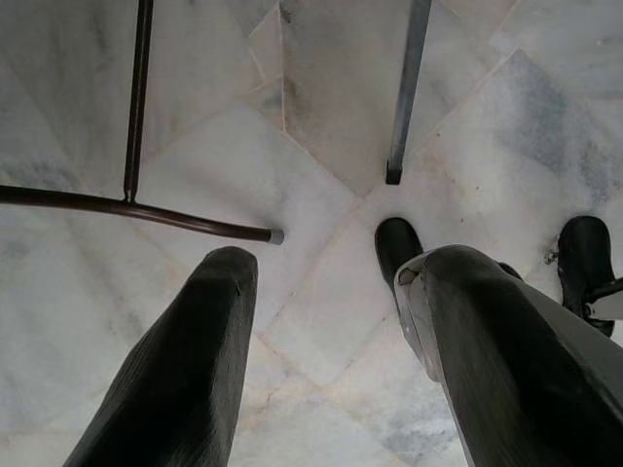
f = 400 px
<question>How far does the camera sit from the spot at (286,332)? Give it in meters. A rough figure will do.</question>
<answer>0.66m</answer>
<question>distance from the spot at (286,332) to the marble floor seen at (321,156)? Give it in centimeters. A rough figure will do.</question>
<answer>30cm</answer>
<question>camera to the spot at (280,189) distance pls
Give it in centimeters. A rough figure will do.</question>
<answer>65cm</answer>
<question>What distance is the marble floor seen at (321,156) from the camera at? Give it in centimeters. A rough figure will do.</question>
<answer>64cm</answer>
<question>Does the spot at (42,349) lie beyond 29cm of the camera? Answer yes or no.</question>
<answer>yes</answer>
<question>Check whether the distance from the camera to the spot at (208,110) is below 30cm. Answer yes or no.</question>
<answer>no</answer>
